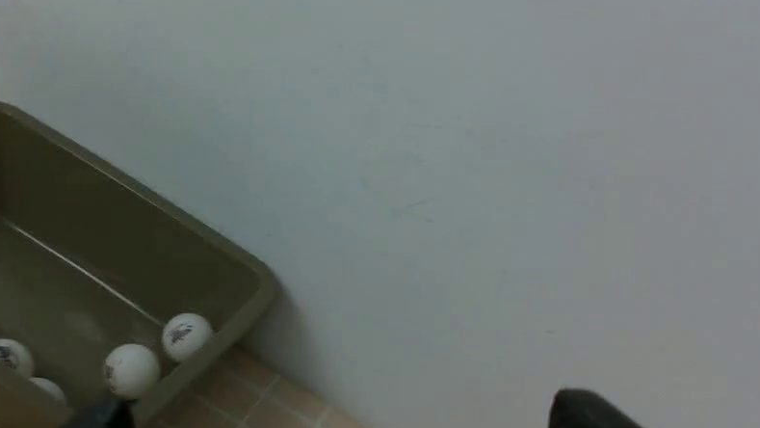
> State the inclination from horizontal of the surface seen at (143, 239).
80 deg
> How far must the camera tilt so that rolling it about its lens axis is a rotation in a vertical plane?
31 deg
